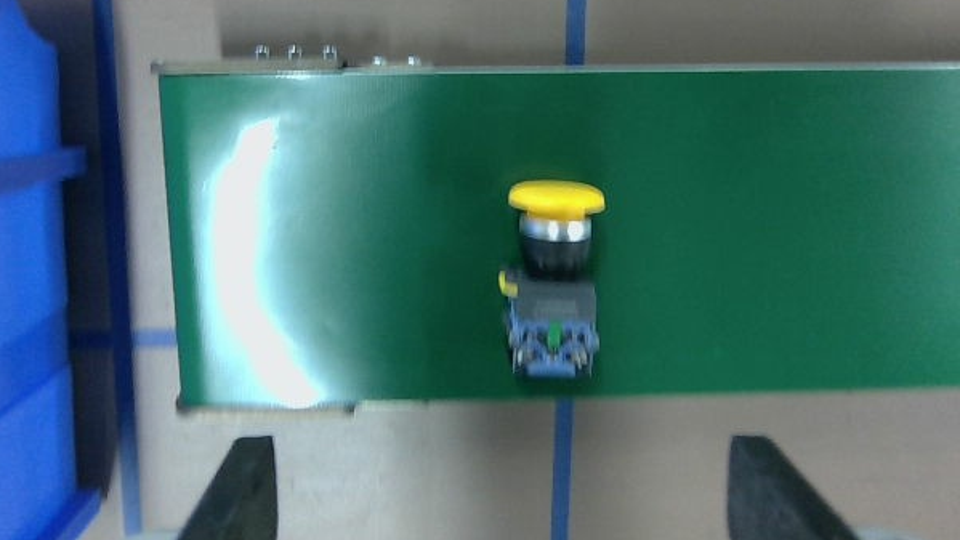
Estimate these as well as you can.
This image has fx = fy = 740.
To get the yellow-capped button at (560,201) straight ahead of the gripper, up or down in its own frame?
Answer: up
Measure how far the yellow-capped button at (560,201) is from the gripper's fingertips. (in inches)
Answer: 7.1
